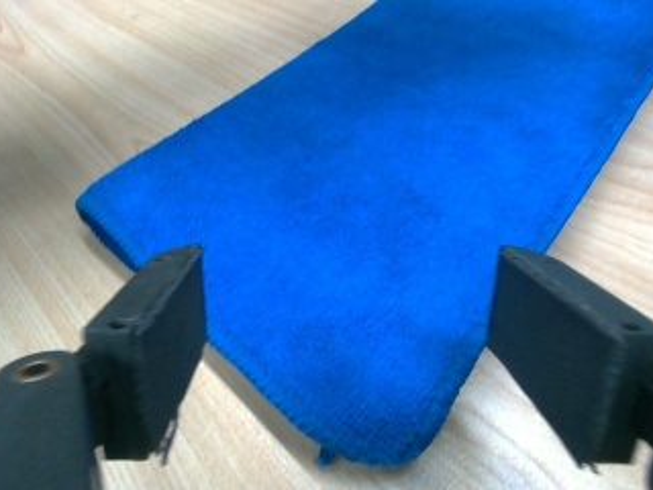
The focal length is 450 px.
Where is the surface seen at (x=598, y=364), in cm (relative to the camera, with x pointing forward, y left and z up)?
(6.9, -4.1, -1.8)

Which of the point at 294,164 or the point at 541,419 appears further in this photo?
the point at 294,164

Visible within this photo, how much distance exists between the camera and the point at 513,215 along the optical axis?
0.161m

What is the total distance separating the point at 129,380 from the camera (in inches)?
2.51

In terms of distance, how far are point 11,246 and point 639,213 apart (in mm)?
251

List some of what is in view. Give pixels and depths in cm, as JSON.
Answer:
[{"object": "towel", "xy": [388, 215], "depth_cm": 16.4}]

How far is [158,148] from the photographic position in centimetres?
19.1

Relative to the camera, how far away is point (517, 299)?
89mm

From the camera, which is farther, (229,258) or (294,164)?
(294,164)

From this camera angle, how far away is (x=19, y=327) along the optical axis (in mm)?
158

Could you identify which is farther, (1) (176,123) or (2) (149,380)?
(1) (176,123)

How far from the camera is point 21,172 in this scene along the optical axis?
208mm

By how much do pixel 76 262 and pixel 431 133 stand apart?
0.510 ft

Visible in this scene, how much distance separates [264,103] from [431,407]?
15.2cm

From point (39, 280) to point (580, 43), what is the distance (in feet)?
0.887

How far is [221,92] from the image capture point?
23.3 centimetres

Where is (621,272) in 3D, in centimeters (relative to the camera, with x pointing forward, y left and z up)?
(15.5, -10.1, -0.9)

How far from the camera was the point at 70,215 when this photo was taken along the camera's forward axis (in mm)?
189
